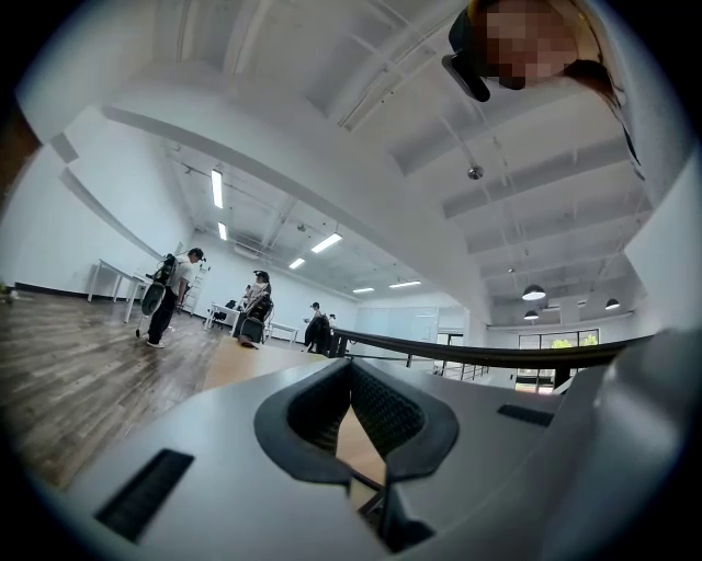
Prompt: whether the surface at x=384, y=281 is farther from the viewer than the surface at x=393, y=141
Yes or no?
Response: yes

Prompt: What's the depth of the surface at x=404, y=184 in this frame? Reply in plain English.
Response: The surface at x=404, y=184 is at a depth of 2.5 meters.

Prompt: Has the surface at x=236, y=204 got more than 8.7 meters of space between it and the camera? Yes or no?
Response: no

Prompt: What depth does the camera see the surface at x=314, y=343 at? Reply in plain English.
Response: Looking through the camera, the surface at x=314, y=343 is about 2.9 meters away.

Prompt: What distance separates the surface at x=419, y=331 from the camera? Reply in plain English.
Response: As far as I can tell, the surface at x=419, y=331 is 5.4 meters from the camera.

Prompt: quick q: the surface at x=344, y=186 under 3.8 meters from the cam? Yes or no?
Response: yes

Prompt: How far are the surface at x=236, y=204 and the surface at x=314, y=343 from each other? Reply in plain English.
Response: The straight-line distance between the surface at x=236, y=204 and the surface at x=314, y=343 is 4.2 meters.

